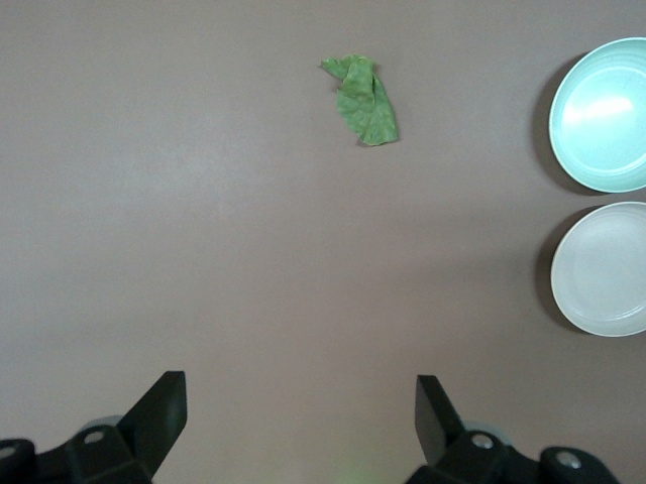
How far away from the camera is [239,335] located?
61.3cm

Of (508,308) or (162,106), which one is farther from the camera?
(508,308)

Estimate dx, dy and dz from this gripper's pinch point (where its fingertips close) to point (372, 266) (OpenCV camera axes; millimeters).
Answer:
(80, -32, 424)

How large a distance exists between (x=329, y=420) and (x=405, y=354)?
0.17 metres

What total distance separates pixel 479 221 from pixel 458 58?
9.01 inches

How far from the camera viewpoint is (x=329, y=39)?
0.54 metres

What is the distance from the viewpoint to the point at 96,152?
57.0 cm

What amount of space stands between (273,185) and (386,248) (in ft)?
0.63

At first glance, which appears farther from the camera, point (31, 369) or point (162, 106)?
point (31, 369)

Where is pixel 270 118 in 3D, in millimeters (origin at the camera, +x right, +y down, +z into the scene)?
(-80, -182, 556)

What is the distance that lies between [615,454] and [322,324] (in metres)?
0.52

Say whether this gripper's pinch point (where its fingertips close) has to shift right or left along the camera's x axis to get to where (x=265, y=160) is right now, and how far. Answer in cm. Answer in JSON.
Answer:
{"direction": "left", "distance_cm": 7.7}

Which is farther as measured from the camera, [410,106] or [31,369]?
[31,369]

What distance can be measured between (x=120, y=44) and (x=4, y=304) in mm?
440

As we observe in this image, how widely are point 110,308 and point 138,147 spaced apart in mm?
254

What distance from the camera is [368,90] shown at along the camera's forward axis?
1.729 ft

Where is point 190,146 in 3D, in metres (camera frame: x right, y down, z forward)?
(-0.197, -0.145, 0.566)

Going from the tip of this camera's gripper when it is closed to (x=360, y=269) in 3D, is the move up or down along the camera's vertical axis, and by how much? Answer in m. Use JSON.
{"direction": "up", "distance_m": 0.027}

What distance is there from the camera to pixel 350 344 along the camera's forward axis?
61.0 cm

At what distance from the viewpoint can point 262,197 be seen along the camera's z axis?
22.66 inches

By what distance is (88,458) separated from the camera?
9.5 centimetres

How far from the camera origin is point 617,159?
54.5cm

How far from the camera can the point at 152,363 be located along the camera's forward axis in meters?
0.62

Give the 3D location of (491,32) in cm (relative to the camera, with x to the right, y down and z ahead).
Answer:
(22.5, -29.2, 52.8)

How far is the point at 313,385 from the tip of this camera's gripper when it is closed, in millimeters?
487
